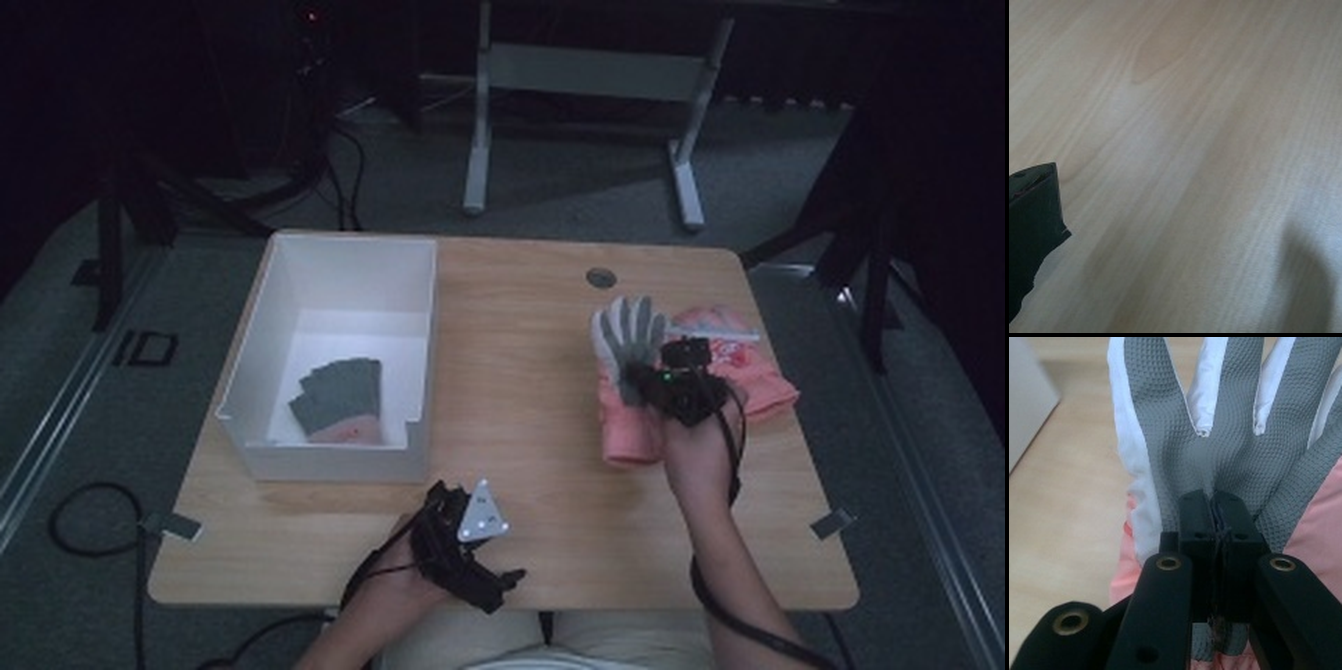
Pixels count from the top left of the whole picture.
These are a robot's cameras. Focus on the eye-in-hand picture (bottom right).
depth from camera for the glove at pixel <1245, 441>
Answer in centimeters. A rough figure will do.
12
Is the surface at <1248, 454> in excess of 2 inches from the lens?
yes
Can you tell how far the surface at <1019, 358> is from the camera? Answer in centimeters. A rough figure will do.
30
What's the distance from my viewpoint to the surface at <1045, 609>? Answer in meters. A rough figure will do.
0.23
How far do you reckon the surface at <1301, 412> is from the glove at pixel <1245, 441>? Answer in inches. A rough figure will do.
1
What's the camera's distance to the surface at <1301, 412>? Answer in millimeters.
128
